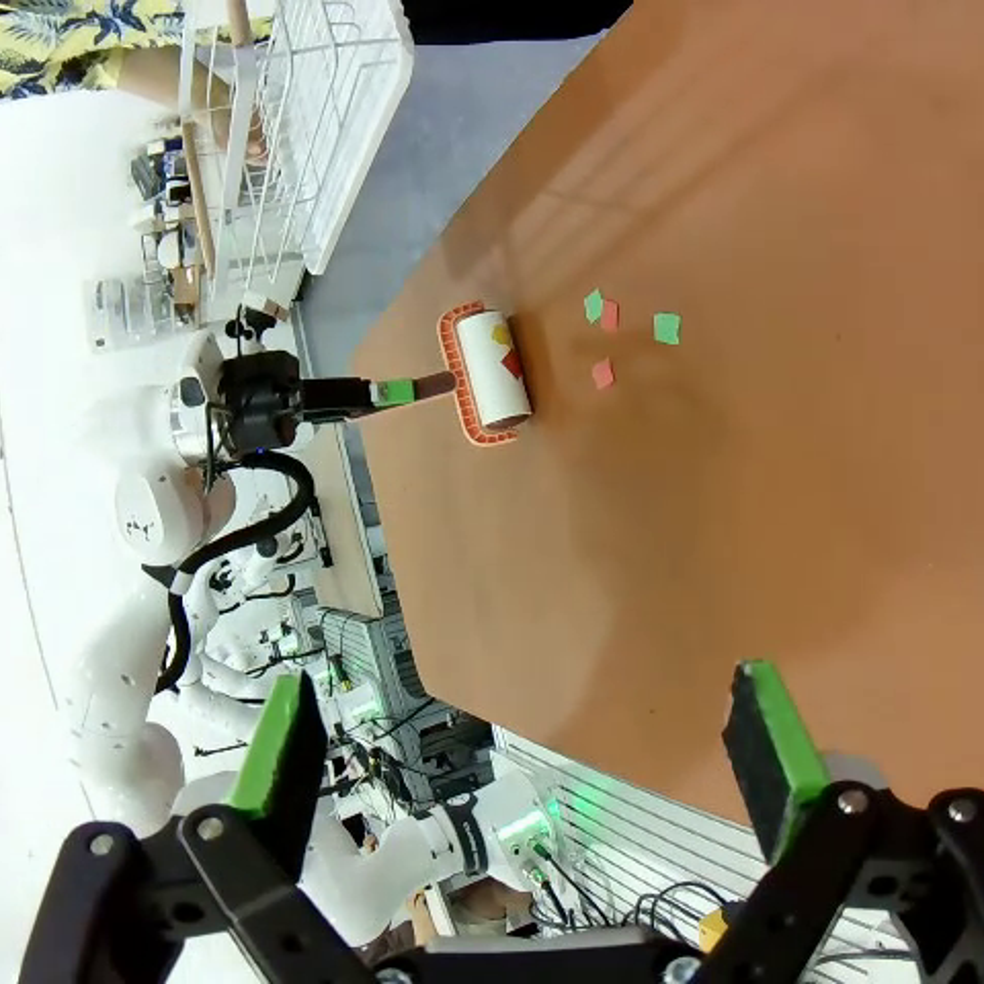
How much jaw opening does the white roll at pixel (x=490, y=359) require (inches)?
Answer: The white roll at pixel (x=490, y=359): about 1.9 in.
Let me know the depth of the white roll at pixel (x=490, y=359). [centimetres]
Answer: Its depth is about 66.3 cm.
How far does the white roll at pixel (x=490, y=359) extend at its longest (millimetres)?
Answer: Roughly 108 mm at its longest.
